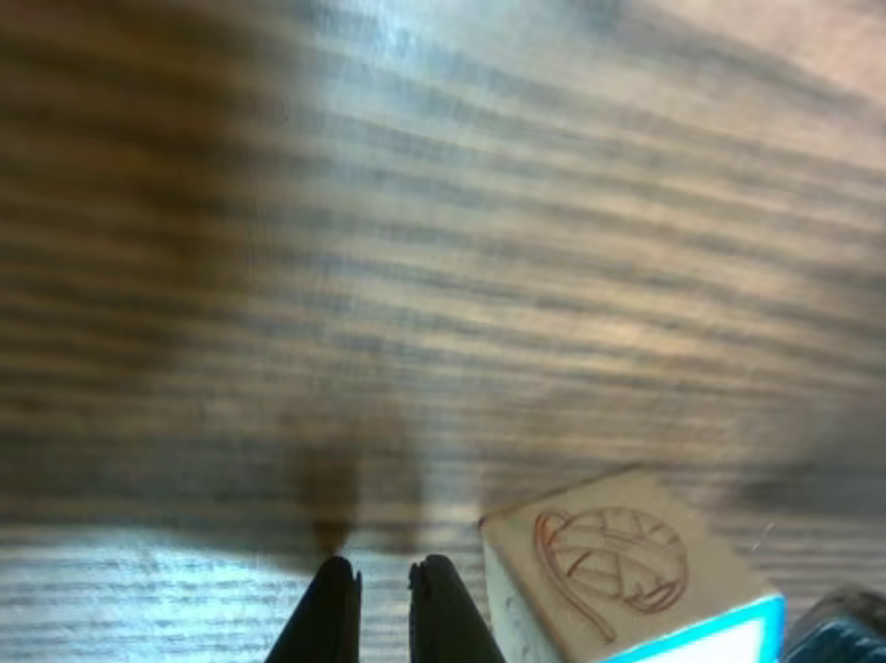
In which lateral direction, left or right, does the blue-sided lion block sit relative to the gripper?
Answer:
right
